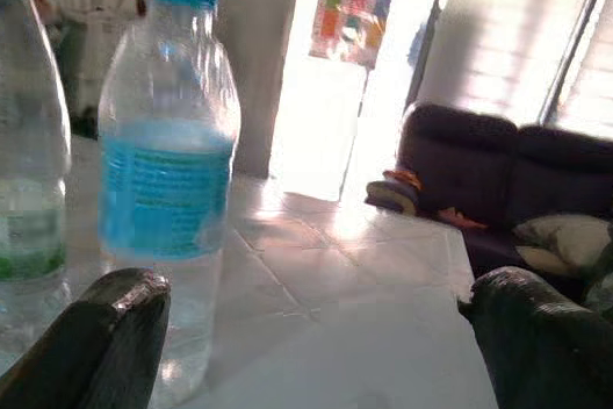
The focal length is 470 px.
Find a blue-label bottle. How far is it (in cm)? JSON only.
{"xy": [168, 196], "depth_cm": 18.9}
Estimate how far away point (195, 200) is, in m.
0.195
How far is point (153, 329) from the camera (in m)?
0.088
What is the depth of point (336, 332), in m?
0.355
